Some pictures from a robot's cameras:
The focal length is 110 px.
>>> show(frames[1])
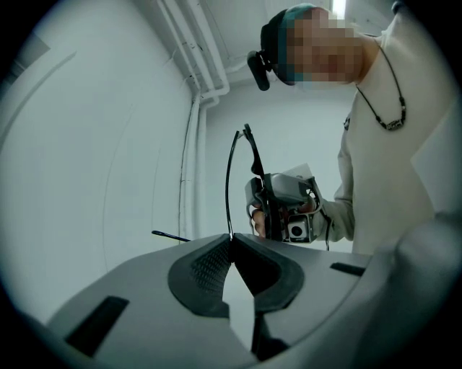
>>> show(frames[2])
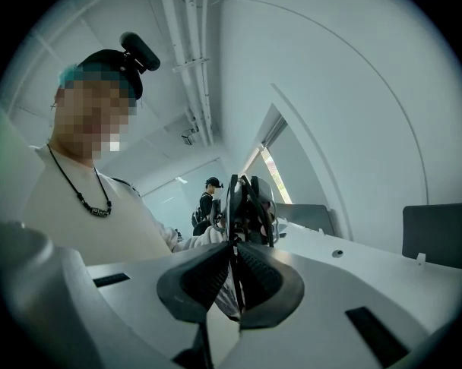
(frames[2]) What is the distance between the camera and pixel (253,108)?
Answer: ~1001 mm
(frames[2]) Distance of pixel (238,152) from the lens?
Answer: ~2154 mm
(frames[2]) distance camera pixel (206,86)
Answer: ~1344 mm
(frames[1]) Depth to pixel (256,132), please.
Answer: ~1144 mm
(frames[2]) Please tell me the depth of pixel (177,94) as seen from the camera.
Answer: ~1753 mm
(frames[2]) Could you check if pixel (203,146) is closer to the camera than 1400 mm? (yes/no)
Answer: No
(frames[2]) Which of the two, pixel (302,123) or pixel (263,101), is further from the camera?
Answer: Pixel (263,101)
